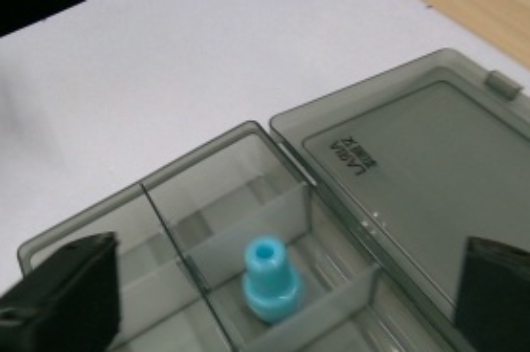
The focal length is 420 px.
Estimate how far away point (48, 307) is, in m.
0.065
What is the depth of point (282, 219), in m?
0.195
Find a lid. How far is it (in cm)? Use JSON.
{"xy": [454, 163], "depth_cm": 22.0}
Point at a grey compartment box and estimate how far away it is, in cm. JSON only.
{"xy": [423, 161], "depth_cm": 22.3}
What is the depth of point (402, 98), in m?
0.242
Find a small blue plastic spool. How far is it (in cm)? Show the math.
Position in the image: (270, 282)
Opposite edges: (243, 280), (299, 280)
Span in pixels = 299 - 243 = 56 px
Real span ≈ 2.5 cm
Depth = focal length × real span / span in pixels = 420 × 2.5 / 56 = 18.8 cm
